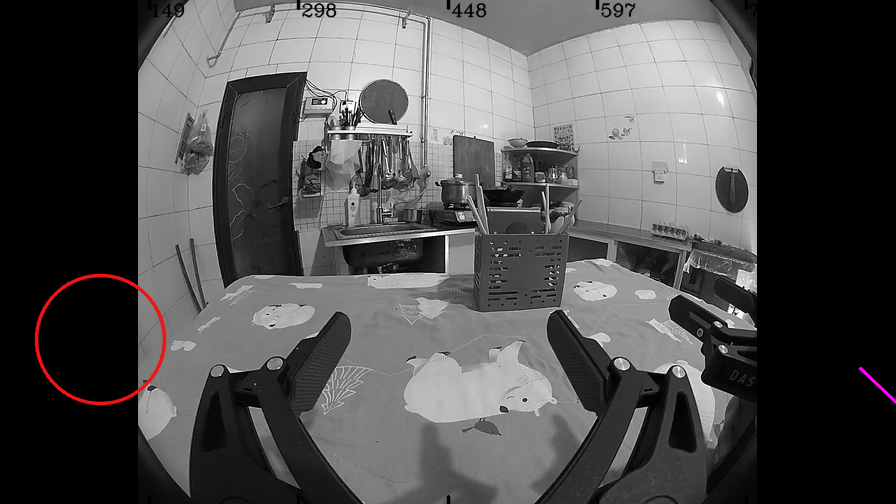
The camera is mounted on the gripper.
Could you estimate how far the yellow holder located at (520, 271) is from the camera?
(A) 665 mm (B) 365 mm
B
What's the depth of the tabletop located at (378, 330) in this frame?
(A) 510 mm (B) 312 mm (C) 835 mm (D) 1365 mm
B
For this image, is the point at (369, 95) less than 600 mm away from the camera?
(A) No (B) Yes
A
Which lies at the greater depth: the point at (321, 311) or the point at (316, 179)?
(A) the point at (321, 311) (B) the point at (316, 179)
B
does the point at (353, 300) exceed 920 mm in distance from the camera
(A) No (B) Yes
A
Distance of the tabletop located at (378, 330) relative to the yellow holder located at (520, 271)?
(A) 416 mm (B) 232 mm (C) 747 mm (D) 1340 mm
B
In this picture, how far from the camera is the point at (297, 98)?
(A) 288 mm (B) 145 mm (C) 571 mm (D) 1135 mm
D
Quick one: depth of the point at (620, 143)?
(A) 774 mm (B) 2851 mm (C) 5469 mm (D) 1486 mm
D
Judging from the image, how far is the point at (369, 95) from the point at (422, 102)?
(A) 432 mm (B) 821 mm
A
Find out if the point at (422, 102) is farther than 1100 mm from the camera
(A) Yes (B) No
A
